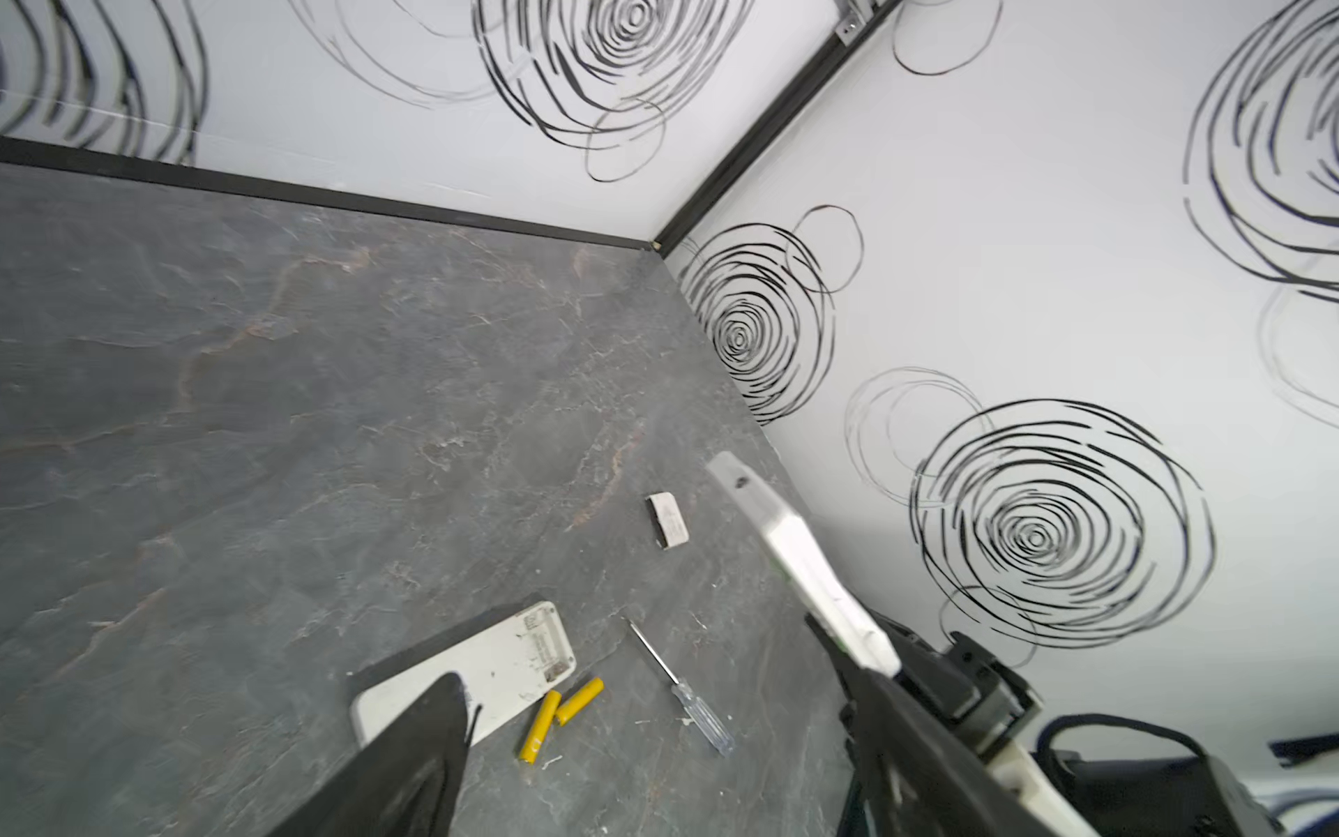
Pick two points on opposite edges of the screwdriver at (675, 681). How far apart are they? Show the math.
Real span ≈ 14.6 cm
Endpoints: (628, 623), (731, 752)
Span in the image = sqrt((731 - 628)^2 + (752 - 623)^2) = 165 px
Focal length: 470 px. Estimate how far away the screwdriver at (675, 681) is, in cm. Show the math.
Distance from the camera = focal length * real span / span in the image = 470 * 14.6 / 165 = 41.6 cm
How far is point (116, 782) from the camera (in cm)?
20.0
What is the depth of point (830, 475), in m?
0.774
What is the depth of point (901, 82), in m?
0.626
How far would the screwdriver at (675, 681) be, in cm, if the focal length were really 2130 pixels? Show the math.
Distance from the camera = focal length * real span / span in the image = 2130 * 14.6 / 165 = 188.5 cm
